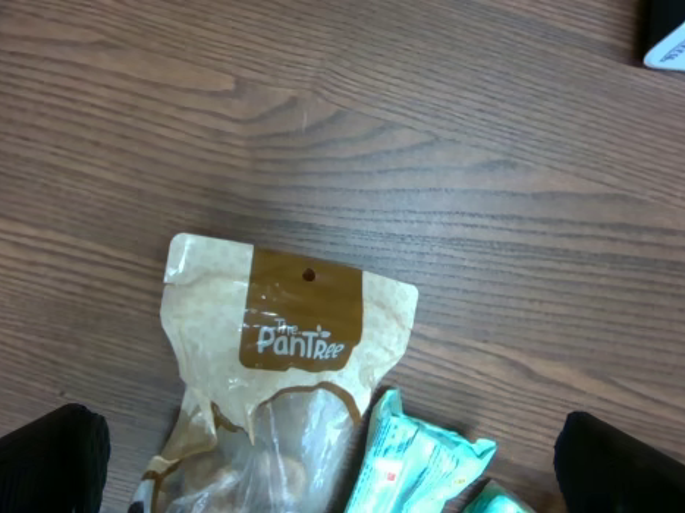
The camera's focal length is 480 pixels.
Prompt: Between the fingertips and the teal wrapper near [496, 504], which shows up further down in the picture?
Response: the teal wrapper near [496, 504]

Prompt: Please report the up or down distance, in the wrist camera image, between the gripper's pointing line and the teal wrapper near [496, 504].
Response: 189mm down

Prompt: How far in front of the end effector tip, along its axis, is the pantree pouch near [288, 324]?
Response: 143mm

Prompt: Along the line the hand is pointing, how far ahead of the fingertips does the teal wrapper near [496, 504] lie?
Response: 127mm

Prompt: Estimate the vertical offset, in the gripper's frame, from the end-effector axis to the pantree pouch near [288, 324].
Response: 68mm down

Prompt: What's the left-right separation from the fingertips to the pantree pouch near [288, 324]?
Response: 20mm to the left

